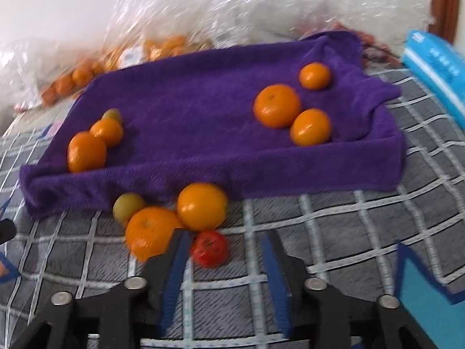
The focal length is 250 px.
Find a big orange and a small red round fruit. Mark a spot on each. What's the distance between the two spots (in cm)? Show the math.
Big orange: at (149, 230), depth ≈ 14.7 cm
Small red round fruit: at (210, 252), depth ≈ 14.6 cm
Gap in the image plane ≈ 4.0 cm
Depth gap = 14.7 − 14.6 = 0.1 cm
Straight-line distance = √(gap in the image plane² + depth gap²) = √(4.0² + 0.1²) = 4.0 cm
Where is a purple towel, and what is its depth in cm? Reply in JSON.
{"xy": [190, 124], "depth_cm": 24.8}
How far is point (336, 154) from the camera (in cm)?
15.9
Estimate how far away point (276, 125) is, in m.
0.216
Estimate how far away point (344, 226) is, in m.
0.155
